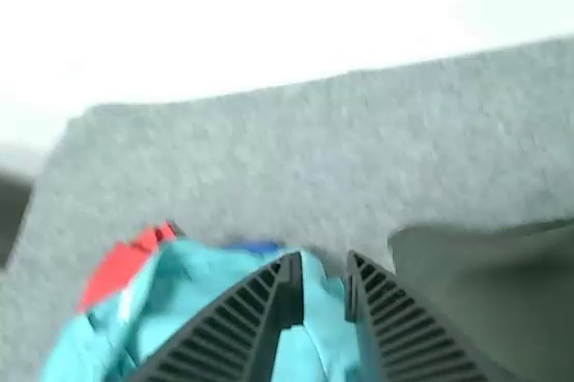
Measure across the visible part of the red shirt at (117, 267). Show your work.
Real span ≈ 11.6 cm
Opposite edges: (76, 309), (164, 222)
Apparent span = sqrt((164 - 76)^2 + (309 - 222)^2) = 124 px
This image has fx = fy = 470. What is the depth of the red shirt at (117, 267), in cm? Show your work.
Depth = focal length * real span / apparent span = 470 * 11.6 / 124 = 44.0 cm
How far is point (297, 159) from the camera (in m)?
0.47
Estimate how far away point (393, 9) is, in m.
0.46
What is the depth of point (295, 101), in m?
0.51
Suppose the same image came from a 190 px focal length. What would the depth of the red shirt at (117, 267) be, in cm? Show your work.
Depth = focal length * real span / apparent span = 190 * 11.6 / 124 = 17.8 cm
